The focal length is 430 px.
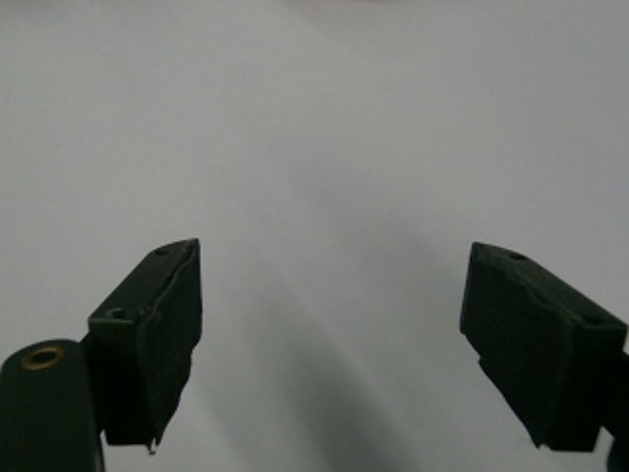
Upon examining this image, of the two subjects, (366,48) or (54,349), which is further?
(366,48)

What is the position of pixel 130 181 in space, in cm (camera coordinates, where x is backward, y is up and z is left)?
(-18.5, 2.4, 8.2)

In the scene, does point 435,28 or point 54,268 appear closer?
point 54,268

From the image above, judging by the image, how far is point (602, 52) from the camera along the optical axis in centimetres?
23.5

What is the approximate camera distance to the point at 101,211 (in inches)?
6.98

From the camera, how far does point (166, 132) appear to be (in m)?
0.198

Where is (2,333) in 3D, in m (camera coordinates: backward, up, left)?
(-0.152, -0.036, 0.116)

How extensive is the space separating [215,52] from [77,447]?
0.218m

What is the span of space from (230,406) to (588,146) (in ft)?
0.628

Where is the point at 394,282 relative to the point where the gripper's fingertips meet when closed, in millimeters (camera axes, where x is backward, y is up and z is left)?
(-52, -11, -28)

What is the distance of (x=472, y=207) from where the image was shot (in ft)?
0.599

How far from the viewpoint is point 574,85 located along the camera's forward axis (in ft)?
0.725

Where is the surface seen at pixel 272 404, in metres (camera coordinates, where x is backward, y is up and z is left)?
(-0.143, -0.056, 0.014)

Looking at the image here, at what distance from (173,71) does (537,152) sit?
0.595ft

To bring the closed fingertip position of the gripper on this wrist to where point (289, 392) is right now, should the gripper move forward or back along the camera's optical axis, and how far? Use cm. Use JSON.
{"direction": "forward", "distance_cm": 3.2}

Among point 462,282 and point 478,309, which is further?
point 462,282

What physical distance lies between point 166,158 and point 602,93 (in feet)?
0.705

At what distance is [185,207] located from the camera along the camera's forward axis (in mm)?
179

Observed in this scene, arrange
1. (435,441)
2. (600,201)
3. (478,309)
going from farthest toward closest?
(600,201) > (435,441) > (478,309)

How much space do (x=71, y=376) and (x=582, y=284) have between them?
0.572 ft

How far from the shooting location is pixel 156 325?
0.071 m

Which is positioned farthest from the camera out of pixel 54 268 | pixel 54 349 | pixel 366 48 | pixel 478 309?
pixel 366 48

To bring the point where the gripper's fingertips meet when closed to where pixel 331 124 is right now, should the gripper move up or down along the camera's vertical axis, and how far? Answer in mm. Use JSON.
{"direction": "up", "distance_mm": 59}

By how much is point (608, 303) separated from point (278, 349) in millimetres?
123

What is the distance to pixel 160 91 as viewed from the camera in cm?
21.1

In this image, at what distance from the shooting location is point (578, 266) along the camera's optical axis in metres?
0.171

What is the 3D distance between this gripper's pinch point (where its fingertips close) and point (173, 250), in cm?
3.9
